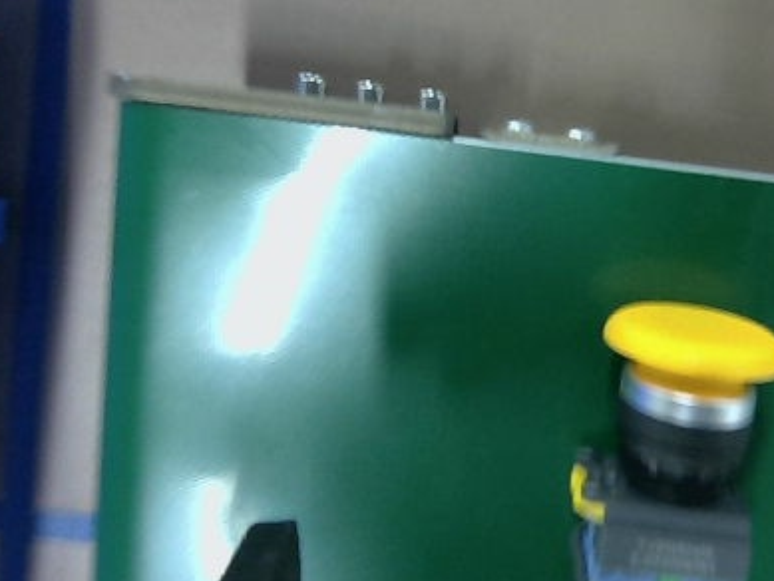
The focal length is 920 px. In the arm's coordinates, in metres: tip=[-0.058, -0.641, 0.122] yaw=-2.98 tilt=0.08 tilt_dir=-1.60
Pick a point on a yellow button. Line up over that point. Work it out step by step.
Yellow button: at (693, 349)
Spot straight below the gripper: (568, 438)
Offset right in the image ≈ 0.028 m
Offset up in the image ≈ 0.023 m
Image right, in the arm's axes = (cos(yaw), sin(yaw)) = (cos(-2.98), sin(-2.98)) = (-0.987, -0.161)
Image up, in the arm's axes = (-sin(yaw), cos(yaw)) = (0.161, -0.987)
Move = offset right · image right + offset up · image up = 0.028 · (-0.987, -0.161) + 0.023 · (0.161, -0.987) = (-0.024, -0.027) m
Goal = tip + move = (-0.058, -0.641) + (-0.024, -0.027) = (-0.082, -0.668) m
Distance to move = √((-0.024)² + (-0.027)²) = 0.036 m
Already lined up (within 0.02 m)? 0.036 ≥ 0.02, so no
